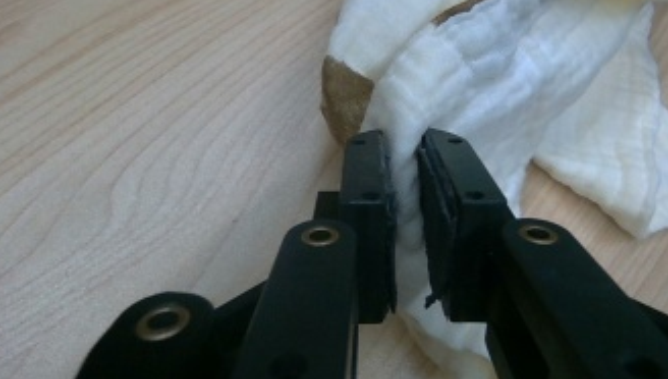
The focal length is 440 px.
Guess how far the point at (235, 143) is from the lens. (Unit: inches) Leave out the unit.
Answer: 5.9
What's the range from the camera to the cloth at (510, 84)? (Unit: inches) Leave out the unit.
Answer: 4.6
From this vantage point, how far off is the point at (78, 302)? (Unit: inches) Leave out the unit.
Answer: 5.0
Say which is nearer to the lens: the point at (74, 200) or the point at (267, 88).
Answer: point at (74, 200)
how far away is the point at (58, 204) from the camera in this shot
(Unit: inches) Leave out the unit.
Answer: 5.3
